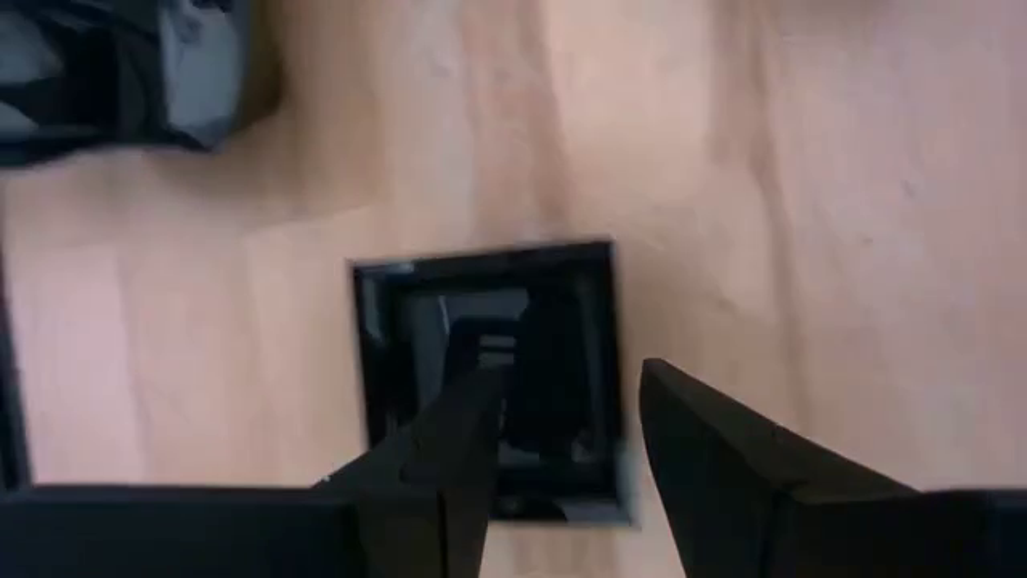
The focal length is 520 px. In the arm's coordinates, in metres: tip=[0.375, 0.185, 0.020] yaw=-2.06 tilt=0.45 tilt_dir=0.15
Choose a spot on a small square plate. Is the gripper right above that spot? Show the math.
Small square plate: at (554, 378)
Where the gripper would land: (575, 370)
Gap right in the image: about -0.005 m
Gap up in the image: about -0.001 m
Image right, in the arm's axes = (cos(yaw), sin(yaw)) = (cos(-2.06), sin(-2.06)) = (-0.470, -0.883)
Image up, in the arm's axes = (-sin(yaw), cos(yaw)) = (0.883, -0.470)
Move = gap right * image right + gap up * image up = -0.005 * (-0.470, -0.883) + (-0.001) * (0.883, -0.470) = (0.001, 0.005) m
New position = tip + move = (0.375, 0.185) + (0.001, 0.005) = (0.376, 0.190) m
Length of the move = sqrt(0.001^2 + 0.005^2) = 0.005 m
Lined up (within 0.02 m)? 0.005 < 0.02, so yes
